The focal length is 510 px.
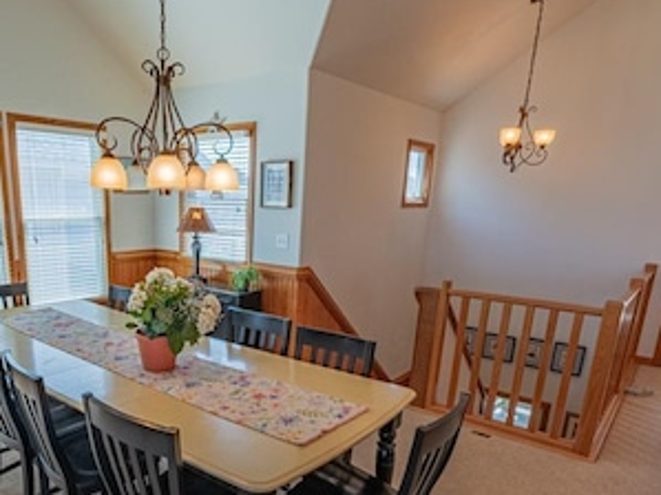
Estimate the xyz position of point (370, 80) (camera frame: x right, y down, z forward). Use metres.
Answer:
(0.25, -1.36, 4.80)

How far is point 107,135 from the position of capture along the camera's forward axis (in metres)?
4.78

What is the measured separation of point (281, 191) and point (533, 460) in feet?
8.67

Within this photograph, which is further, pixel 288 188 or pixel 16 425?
pixel 288 188

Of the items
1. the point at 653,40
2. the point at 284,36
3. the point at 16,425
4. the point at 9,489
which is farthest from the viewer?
the point at 653,40

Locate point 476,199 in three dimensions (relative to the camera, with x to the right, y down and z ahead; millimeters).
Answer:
(1514, -448, 6341)

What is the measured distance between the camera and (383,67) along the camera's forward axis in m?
4.71

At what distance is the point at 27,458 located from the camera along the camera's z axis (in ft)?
6.56

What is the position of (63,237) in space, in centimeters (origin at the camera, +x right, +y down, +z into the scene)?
(-249, -10, 439)

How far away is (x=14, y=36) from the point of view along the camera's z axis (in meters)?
3.95

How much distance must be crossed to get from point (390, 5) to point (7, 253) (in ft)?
11.5

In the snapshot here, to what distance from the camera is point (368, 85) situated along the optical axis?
4.86 meters

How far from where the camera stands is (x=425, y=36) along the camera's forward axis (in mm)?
4635

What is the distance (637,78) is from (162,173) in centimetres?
499

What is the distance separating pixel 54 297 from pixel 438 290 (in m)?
3.34

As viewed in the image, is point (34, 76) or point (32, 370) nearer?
point (32, 370)

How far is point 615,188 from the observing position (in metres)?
5.79

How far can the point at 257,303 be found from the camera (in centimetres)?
442

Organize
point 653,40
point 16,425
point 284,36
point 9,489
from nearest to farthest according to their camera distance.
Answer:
1. point 16,425
2. point 9,489
3. point 284,36
4. point 653,40

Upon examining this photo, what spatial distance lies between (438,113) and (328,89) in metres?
2.24

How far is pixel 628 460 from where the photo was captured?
344 cm

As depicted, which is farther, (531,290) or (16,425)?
(531,290)

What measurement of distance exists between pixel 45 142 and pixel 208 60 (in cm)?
156
